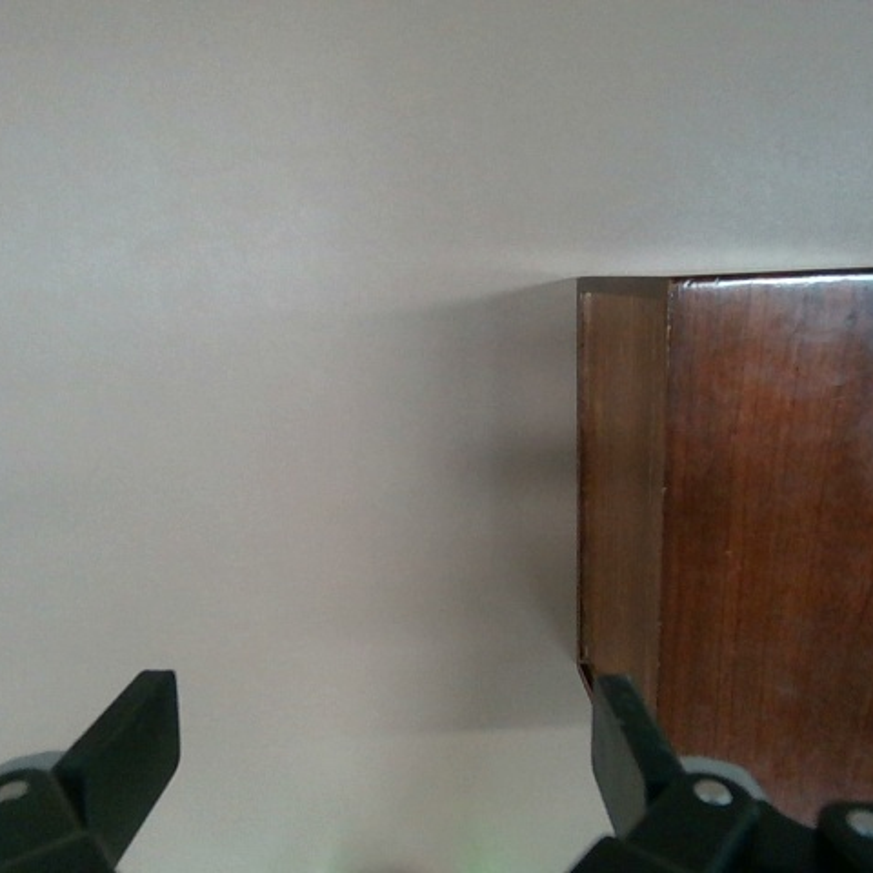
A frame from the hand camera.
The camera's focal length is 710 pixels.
Query: Is the box at (804, 546) on the left or right of the gripper as seen in the photo?
Result: Right, as far as I can tell.
Query: Please estimate how far the box at (804, 546) lies ahead of the gripper tips along its pointing axis. (Unit: mm) A rough figure will do.
Result: 229 mm forward.
